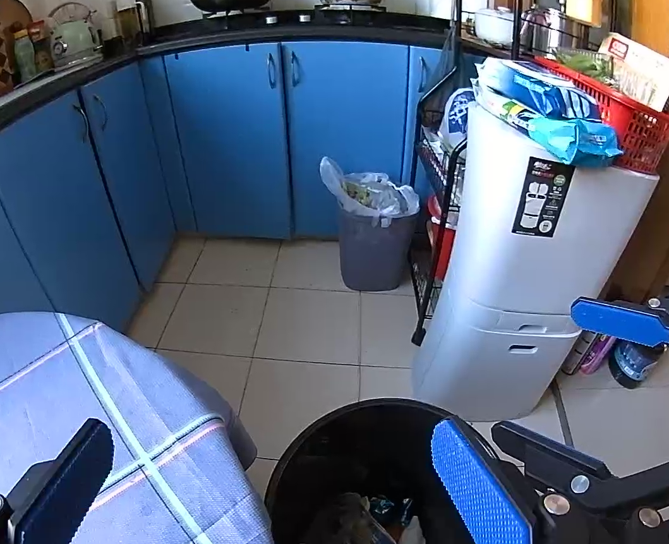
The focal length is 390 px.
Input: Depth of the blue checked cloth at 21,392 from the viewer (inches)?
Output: 9.9 inches.
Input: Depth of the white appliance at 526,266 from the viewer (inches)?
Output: 24.7 inches.
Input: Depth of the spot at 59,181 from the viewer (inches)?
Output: 28.3 inches.
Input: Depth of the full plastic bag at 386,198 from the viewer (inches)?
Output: 44.6 inches.
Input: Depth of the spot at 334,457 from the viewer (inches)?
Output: 15.2 inches.
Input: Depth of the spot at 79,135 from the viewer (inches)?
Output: 30.5 inches.
